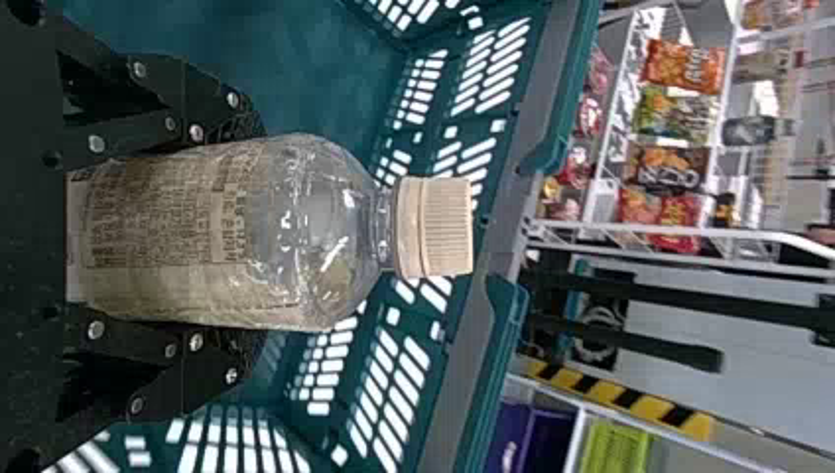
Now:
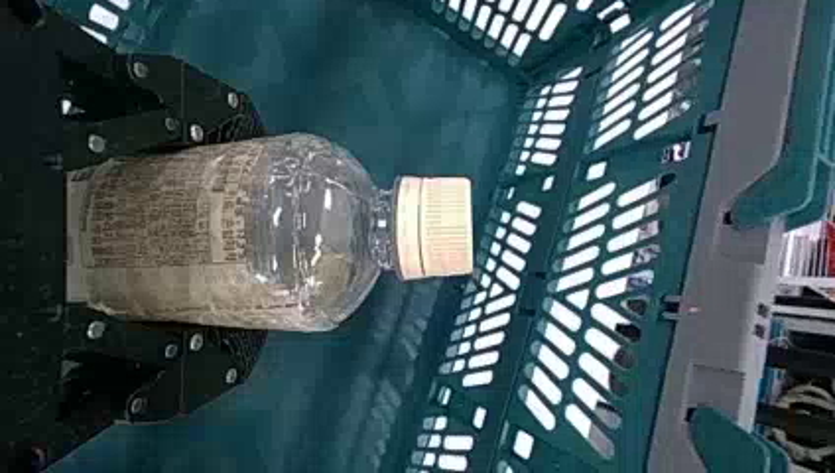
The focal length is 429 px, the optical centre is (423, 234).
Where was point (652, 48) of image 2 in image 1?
[492, 49]
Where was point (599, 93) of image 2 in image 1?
[457, 74]
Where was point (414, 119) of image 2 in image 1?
[313, 73]
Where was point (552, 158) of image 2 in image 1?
[421, 119]
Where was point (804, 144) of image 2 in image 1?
[555, 129]
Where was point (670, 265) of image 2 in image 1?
[486, 196]
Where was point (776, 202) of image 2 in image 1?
[540, 160]
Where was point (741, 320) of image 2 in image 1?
[516, 224]
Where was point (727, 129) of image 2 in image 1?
[524, 115]
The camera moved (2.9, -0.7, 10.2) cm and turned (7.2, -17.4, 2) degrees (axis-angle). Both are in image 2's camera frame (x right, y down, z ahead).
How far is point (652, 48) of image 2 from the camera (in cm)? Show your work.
In image 1: (492, 49)
Lens distortion: small
Corrected for the turn = (492, 49) rotated by (-7.2, 17.4, -2) degrees = (624, 91)
Parallax in y = 91 - 48 = 43 px
Pixels from centre = 91 - 234 = -143 px
Depth = (focal length · move down - pixels from centre · move ahead) / parallax = (429 · (-0.7) - (-143) · 10.2) / 43 = (-300.3 - (-1458.6)) / 43 = 1158.3 / 43 = 26.9 cm
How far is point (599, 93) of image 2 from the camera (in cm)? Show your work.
In image 1: (457, 74)
Lens distortion: small
Corrected for the turn = (457, 74) rotated by (-7.2, 17.4, -2) degrees = (587, 121)
Parallax in y = 121 - 93 = 28 px
Pixels from centre = 121 - 234 = -113 px
Depth = (focal length · move down - pixels from centre · move ahead) / parallax = (429 · (-0.7) - (-113) · 10.2) / 28 = (-300.3 - (-1152.6)) / 28 = 852.3 / 28 = 30.4 cm
